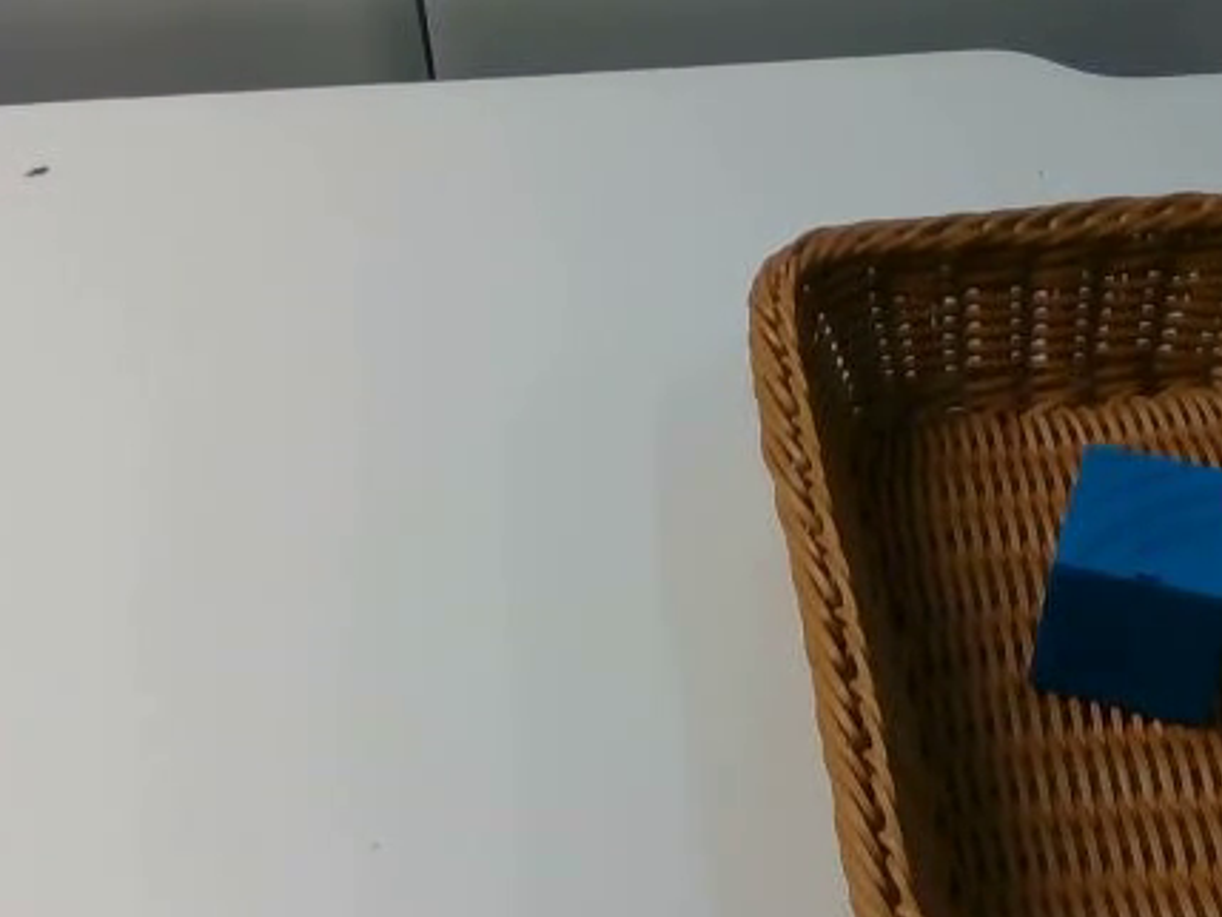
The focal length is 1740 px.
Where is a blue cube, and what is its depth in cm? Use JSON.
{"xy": [1157, 542], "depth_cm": 47.0}
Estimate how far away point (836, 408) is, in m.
0.569
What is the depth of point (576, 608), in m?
0.551
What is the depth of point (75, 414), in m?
0.621
